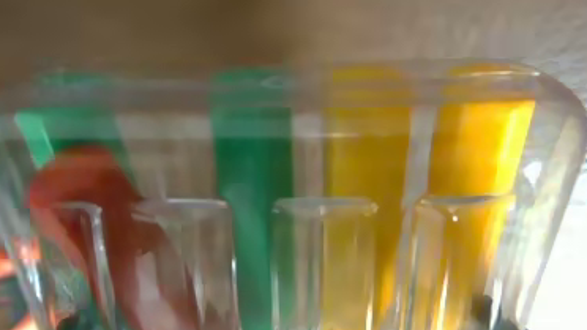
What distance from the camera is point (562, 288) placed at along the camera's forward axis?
0.555 ft

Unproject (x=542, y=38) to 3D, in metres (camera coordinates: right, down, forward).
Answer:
(0.066, -0.034, 0.136)

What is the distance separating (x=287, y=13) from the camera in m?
0.135

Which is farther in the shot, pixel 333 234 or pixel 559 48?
pixel 559 48

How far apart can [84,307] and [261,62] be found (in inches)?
3.39

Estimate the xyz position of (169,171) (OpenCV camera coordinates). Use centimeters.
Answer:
(-1.6, 0.1, 6.7)

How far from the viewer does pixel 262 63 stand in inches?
5.56

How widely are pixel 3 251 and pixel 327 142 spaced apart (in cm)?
15.2

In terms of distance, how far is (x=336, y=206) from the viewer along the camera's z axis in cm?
7.0

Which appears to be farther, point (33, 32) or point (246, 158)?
point (33, 32)

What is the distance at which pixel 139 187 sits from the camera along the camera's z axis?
0.068 metres

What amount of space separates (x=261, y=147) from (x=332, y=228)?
15 millimetres

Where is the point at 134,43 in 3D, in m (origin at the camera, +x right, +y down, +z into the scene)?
(-0.044, -0.034, 0.140)

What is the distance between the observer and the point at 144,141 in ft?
0.215

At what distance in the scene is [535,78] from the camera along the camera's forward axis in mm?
139

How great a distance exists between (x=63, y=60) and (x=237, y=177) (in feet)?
0.329

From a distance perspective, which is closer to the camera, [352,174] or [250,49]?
[352,174]

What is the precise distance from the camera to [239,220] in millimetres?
70

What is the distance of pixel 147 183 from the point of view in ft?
0.222

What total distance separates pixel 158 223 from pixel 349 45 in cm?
8.6
